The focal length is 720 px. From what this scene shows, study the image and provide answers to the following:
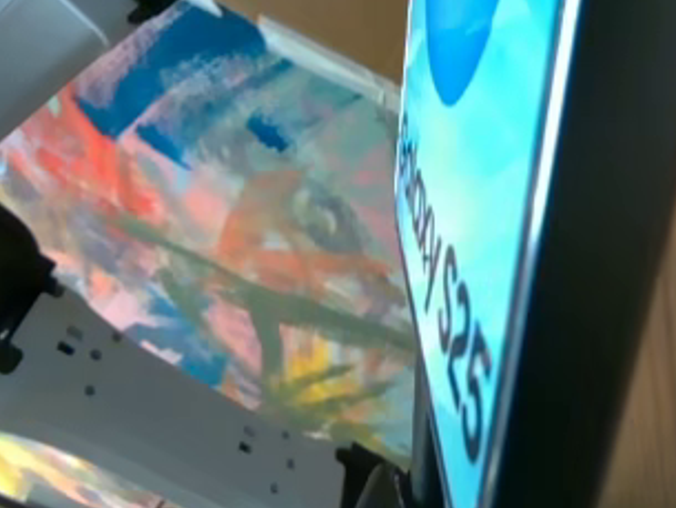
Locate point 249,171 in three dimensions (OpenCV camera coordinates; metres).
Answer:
(-0.119, -0.114, 1.014)

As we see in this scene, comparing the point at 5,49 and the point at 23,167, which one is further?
the point at 23,167

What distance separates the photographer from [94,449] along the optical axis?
1.153 ft

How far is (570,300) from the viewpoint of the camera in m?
0.055

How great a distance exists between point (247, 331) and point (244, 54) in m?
0.531

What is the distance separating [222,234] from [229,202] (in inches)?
2.60

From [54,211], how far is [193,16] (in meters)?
0.445

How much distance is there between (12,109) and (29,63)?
0.87 inches

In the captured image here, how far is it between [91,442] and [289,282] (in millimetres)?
805

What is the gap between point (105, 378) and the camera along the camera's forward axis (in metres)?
0.353

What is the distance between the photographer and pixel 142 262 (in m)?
1.192

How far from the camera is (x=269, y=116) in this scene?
3.091ft

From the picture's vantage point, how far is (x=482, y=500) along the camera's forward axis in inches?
2.52

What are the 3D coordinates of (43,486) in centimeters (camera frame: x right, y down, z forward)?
(-66.3, 52.9, 171.2)

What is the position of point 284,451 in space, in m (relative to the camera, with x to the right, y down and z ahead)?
(-0.027, 0.107, 0.395)

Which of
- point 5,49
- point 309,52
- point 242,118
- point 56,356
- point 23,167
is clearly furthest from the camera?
point 23,167

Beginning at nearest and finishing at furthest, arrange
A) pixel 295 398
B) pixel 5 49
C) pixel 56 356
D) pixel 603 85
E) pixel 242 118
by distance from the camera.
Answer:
1. pixel 603 85
2. pixel 5 49
3. pixel 56 356
4. pixel 242 118
5. pixel 295 398

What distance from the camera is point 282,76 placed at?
89.4 cm

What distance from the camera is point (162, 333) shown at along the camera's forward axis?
1.307m

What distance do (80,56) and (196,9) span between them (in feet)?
2.213

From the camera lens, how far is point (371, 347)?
4.006 ft

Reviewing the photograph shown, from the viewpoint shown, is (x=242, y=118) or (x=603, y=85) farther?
(x=242, y=118)

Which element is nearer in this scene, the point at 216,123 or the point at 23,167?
the point at 216,123
